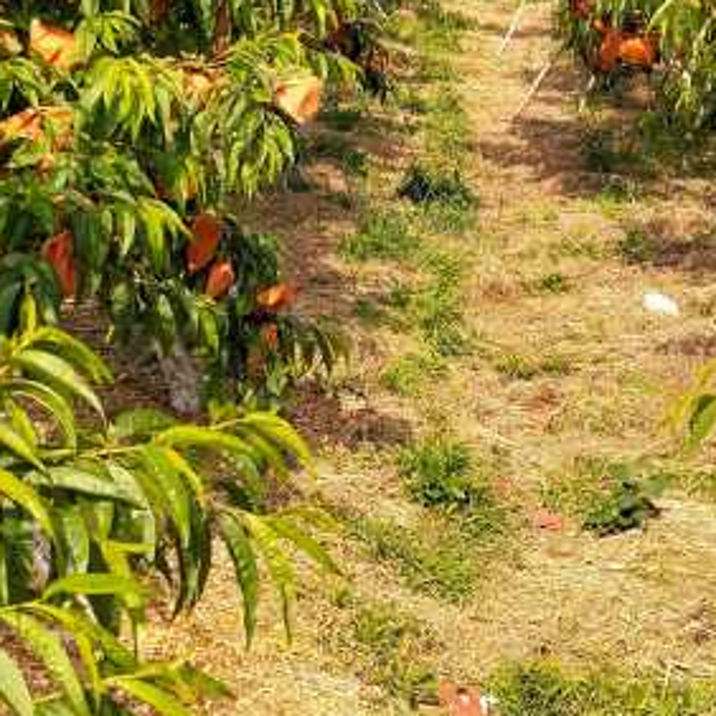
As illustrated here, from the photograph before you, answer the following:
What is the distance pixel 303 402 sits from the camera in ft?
18.4

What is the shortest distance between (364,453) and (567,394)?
1203 mm

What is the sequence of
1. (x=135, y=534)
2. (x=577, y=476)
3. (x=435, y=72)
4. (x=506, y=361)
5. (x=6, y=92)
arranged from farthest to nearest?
(x=435, y=72)
(x=506, y=361)
(x=577, y=476)
(x=6, y=92)
(x=135, y=534)

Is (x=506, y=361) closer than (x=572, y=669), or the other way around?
(x=572, y=669)

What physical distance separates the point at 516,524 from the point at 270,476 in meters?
1.03

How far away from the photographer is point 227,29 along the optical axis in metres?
4.26

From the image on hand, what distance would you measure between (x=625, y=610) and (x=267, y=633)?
48.9 inches

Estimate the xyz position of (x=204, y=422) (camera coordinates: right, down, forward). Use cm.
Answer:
(-62, 25, 499)

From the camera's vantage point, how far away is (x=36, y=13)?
3.99m

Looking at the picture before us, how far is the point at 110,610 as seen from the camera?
153cm

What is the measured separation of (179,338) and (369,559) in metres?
1.06

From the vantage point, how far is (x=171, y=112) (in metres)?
3.78

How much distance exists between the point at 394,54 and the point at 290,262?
650 cm

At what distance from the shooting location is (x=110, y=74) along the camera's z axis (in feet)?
10.5

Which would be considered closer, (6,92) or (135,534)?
(135,534)

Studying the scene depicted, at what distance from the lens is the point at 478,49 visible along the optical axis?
14.0m

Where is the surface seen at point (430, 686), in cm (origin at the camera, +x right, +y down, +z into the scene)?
(23, 101, 390)

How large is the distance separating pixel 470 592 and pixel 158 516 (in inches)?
106

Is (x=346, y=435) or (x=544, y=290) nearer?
(x=346, y=435)

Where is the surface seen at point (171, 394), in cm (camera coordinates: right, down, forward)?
(-79, 15, 522)

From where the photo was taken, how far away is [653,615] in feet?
14.0

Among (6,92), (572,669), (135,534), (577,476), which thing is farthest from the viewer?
(577,476)

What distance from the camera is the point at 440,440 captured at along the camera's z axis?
537 centimetres
